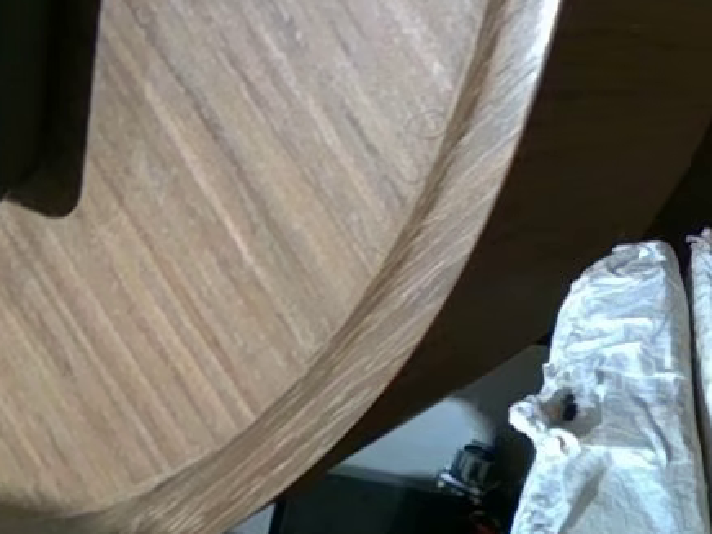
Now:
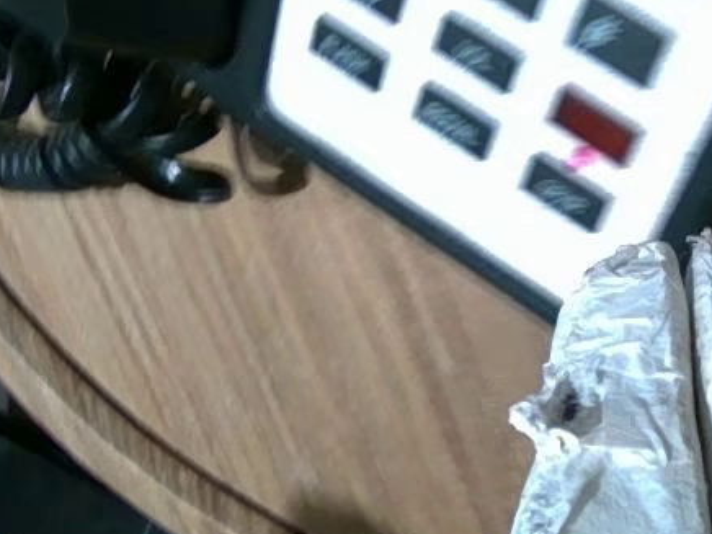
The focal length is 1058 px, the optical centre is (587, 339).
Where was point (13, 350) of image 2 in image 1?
out of view
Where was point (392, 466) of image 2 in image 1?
out of view
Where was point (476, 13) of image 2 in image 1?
out of view
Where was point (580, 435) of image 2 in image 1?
on the gripper
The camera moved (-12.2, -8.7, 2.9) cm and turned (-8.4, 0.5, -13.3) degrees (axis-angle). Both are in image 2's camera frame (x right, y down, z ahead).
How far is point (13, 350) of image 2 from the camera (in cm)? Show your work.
In image 1: out of view, so can't triangulate
Depth by eye ≈ 27.2 cm
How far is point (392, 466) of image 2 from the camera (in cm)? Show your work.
In image 1: out of view, so can't triangulate
Depth by eye ≈ 24.0 cm
